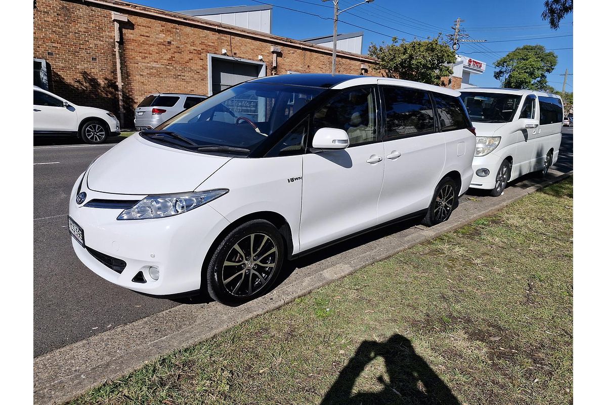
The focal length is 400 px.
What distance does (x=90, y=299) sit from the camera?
3248 millimetres

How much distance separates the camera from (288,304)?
324 cm

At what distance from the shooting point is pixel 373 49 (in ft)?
89.4

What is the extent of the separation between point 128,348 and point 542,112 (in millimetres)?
8673

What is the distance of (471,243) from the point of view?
16.0 ft

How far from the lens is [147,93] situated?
19.1 m

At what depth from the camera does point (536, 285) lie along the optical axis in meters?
3.84

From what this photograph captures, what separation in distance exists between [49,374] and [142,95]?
61.4 feet

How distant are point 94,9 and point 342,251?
59.0 feet

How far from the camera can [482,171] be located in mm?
6887

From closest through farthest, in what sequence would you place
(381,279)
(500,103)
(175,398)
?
(175,398), (381,279), (500,103)

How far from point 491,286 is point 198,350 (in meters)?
2.71

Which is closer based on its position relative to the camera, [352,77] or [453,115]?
[352,77]

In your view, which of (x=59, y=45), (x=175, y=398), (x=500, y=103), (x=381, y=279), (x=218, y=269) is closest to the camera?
(x=175, y=398)

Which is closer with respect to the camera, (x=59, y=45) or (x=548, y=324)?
(x=548, y=324)

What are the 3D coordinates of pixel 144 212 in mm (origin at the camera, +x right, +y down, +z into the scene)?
(-1084, 67, 2736)

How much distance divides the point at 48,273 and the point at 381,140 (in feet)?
11.1

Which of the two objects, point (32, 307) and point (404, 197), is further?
point (404, 197)

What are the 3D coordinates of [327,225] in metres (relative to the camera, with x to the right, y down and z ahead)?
(0.22, 0.21, 3.71)

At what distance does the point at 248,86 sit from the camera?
4.25 m

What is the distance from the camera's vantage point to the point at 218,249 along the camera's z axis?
292cm

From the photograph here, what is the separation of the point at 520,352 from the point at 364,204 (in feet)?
6.04

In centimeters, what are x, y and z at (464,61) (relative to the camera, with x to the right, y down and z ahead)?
(1960, -1725, 4884)
